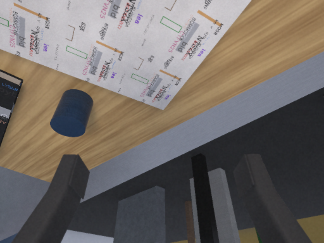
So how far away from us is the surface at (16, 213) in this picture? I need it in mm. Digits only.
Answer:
576
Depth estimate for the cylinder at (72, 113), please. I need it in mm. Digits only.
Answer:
206
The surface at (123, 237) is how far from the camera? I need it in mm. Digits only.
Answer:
2444
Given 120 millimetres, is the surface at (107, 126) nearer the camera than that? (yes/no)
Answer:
no
